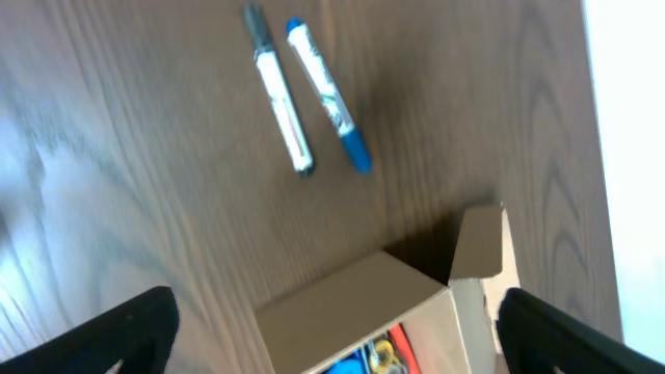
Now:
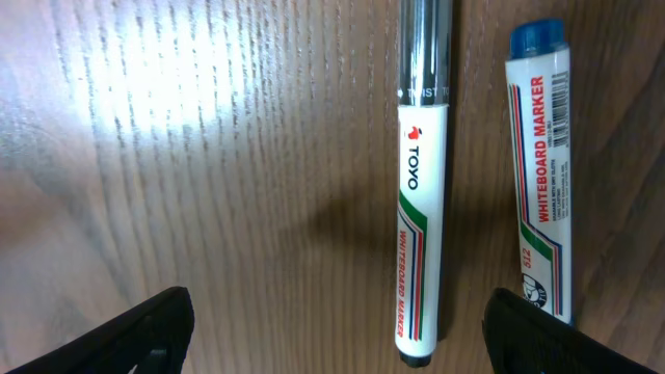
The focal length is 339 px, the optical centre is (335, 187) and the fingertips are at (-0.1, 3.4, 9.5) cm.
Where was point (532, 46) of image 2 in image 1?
[293, 25]
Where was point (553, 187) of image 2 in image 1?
[322, 71]
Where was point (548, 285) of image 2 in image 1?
[339, 112]
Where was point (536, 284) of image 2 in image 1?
[336, 113]
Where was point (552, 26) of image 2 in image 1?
[297, 17]
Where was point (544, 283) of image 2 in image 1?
[338, 111]
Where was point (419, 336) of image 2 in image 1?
[303, 152]
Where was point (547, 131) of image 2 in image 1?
[310, 51]
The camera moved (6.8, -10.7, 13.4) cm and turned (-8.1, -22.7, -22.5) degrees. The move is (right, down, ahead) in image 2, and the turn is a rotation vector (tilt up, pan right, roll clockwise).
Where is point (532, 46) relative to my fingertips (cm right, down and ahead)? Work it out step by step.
In image 1: (293, 25)
Lens distortion: small
Without the rotation = (293, 25) rotated by (8.1, 22.7, 22.5) degrees = (517, -29)
Disparity in y = -29 - 46 = -75 px
Pixels from centre = -29 - 187 = -216 px
Depth = (focal length * move down - pixels from centre * move ahead) / disparity = (339 * (-10.7) - (-216) * 13.4) / (-75) = (-3627.3 - (-2894.4)) / (-75) = -732.9 / (-75) = 9.8 cm
Right of the camera = (x - centre x) * depth / focal length = (532 - 335) * 9.8 / 339 = 5.7 cm
Down from the camera = (y - centre y) * depth / focal length = (46 - 187) * 9.8 / 339 = -4.1 cm
Offset = (right, down, depth) - fingertips = (5.7, -4.1, 9.8) - (-0.1, 3.4, 9.5) = (5.8, -7.5, 0.3) cm
Between the fingers? no
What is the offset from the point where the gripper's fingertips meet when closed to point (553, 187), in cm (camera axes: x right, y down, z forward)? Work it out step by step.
In image 1: (322, 71)
Lens distortion: small
Without the rotation = (322, 71) rotated by (8.1, 22.7, 22.5) degrees = (528, 34)
Disparity in y = 34 - 187 = -153 px
Pixels from centre = 34 - 187 = -153 px
Depth = (focal length * move down - pixels from centre * move ahead) / disparity = (339 * (-10.7) - (-153) * 13.4) / (-153) = (-3627.3 - (-2050.2)) / (-153) = -1577.1 / (-153) = 10.3 cm
Right of the camera = (x - centre x) * depth / focal length = (553 - 335) * 10.3 / 339 = 6.6 cm
Down from the camera = (y - centre y) * depth / focal length = (187 - 187) * 10.3 / 339 = 0.0 cm
Offset = (right, down, depth) - fingertips = (6.6, 0.0, 10.3) - (-0.1, 3.4, 9.5) = (6.7, -3.4, 0.8) cm
Between the fingers? no
